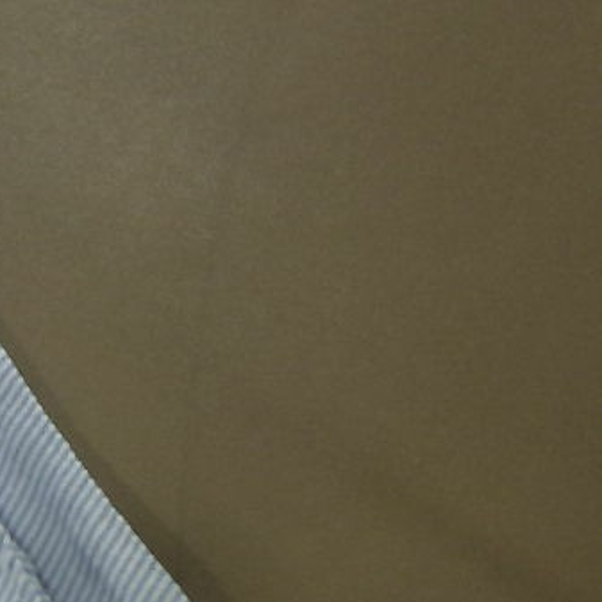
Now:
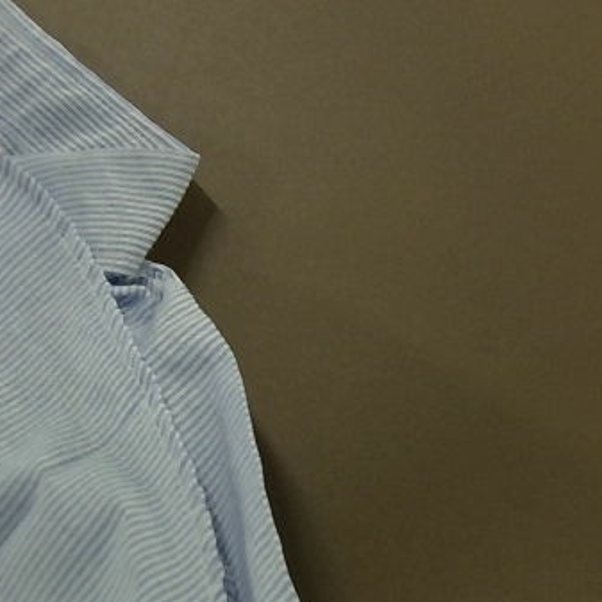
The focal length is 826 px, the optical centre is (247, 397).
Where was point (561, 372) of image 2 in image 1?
out of view
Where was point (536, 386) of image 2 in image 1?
out of view
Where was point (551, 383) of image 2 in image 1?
out of view
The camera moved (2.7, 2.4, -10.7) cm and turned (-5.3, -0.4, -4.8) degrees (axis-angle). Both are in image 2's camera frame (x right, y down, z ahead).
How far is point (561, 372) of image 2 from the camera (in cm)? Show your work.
Same point in image 1: out of view, so can't triangulate
Depth by eye ≈ 26.5 cm
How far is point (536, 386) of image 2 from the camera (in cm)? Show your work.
Same point in image 1: out of view, so can't triangulate
Depth by eye ≈ 26.5 cm
